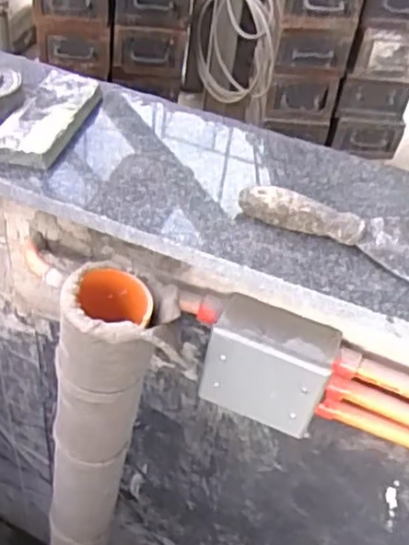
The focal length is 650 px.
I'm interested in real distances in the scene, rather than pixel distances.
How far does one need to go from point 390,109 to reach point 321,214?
173.2cm

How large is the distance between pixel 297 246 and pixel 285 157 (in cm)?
13.1

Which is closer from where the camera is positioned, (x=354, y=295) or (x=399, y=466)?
(x=354, y=295)

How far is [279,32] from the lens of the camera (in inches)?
80.61

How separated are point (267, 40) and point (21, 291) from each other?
128.9 centimetres

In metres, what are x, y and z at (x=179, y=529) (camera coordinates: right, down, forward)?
(-0.044, 0.445, 1.101)

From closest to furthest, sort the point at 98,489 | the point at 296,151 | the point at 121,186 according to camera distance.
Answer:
1. the point at 121,186
2. the point at 296,151
3. the point at 98,489

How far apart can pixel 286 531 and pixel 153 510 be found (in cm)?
24.6

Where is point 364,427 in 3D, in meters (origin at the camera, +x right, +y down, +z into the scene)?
(0.163, 0.162, 0.688)

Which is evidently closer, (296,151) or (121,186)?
(121,186)

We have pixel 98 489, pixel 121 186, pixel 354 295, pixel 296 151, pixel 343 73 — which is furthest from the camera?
pixel 343 73

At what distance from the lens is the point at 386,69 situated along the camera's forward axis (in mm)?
2105

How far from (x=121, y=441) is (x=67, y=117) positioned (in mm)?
363

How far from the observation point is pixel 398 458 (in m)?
0.744

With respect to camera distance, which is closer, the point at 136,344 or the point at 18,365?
the point at 136,344

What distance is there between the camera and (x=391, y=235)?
23.98 inches

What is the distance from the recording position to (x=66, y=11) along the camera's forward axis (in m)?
1.860

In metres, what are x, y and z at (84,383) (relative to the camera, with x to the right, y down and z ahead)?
(-0.119, 0.110, 0.630)

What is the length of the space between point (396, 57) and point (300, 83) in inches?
11.15

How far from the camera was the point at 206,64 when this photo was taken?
6.615ft

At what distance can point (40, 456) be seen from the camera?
1126mm

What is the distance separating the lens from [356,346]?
65.4 cm

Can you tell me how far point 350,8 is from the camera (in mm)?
2004
